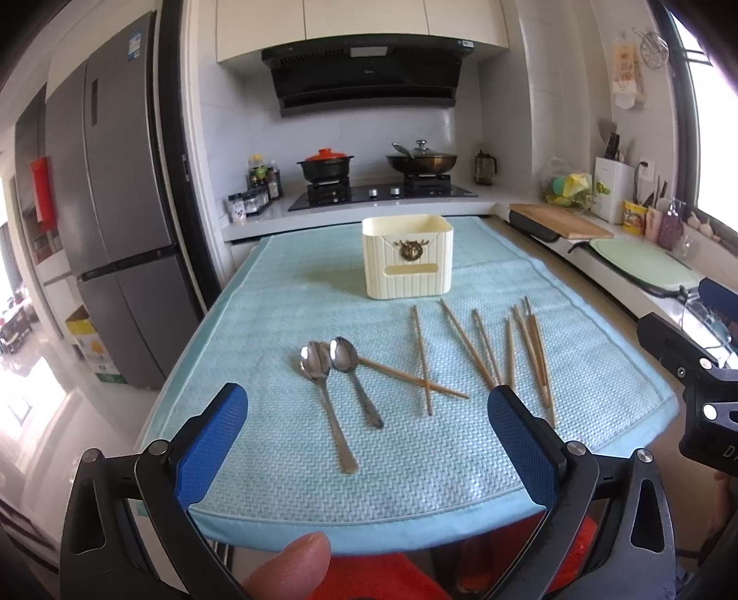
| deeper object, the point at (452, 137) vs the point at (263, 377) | point at (452, 137) |
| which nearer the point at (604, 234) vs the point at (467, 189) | point at (604, 234) |
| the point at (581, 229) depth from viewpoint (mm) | 612 |
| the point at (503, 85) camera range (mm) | 940 |
